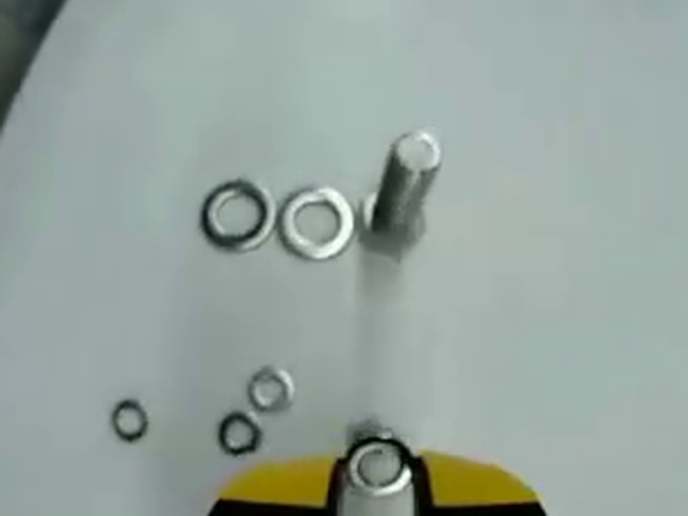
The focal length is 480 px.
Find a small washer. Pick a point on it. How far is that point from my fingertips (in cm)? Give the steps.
Where the fingertips would meet: at (378, 467), depth: about 12.5 cm
Small washer: at (313, 198), depth: about 22.7 cm
Forward = object depth - fingertip depth = 22.7 - 12.5 = 10.2 cm
Right of the fingertips: about -2.8 cm
Down from the fingertips: about -8.6 cm
Straight-line distance = sqrt(forward^2 + right^2 + down^2) = sqrt(10.2^2 + (-2.8)^2 + (-8.6)^2) = 13.6 cm
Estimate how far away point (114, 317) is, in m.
0.198
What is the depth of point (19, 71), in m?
0.258
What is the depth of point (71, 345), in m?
0.191
